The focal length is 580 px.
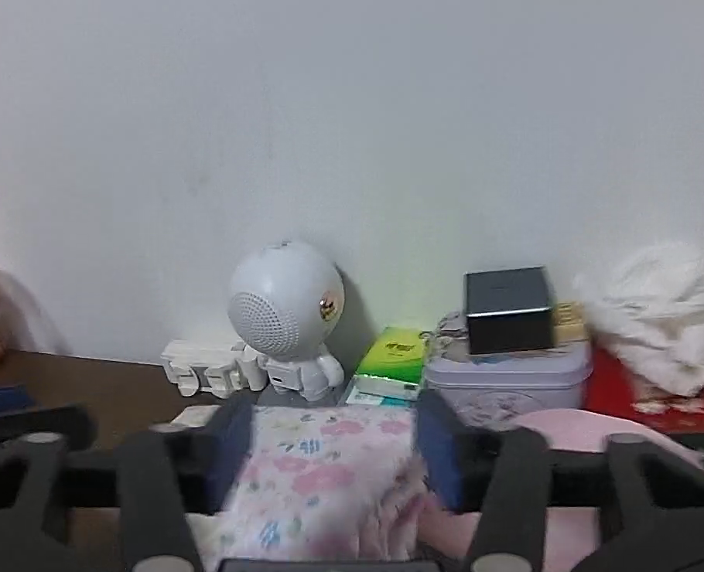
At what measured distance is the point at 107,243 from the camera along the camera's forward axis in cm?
52.5

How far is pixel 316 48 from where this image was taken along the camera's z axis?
1.218 feet

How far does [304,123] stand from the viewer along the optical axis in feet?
1.312

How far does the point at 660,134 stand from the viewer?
0.315 metres

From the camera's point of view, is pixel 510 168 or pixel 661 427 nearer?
pixel 661 427

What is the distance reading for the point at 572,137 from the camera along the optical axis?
1.109 ft

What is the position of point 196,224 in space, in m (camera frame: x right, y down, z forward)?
(-0.131, -0.051, 0.476)

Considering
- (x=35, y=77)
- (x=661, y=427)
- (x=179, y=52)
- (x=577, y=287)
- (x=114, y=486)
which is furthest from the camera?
(x=35, y=77)

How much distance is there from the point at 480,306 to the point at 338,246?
0.133 meters

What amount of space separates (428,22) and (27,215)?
1.515 feet

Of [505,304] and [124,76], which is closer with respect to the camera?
[505,304]

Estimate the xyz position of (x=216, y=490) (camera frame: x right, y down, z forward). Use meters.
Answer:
(-0.024, 0.036, 0.096)

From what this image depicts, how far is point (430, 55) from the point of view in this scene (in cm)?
34.8

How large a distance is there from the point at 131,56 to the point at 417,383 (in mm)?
339

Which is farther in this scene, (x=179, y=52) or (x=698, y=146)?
(x=179, y=52)

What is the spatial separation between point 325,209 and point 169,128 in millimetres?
148

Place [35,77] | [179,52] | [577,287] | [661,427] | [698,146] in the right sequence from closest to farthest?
[661,427] → [698,146] → [577,287] → [179,52] → [35,77]

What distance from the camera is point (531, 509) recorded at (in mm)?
71

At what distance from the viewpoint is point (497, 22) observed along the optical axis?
32.2 cm

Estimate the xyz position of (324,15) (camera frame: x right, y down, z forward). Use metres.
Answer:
(-0.018, -0.181, 0.358)

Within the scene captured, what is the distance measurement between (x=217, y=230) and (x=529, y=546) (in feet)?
1.430

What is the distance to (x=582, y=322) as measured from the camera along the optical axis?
0.334 metres

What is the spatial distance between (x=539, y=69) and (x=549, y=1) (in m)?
0.044
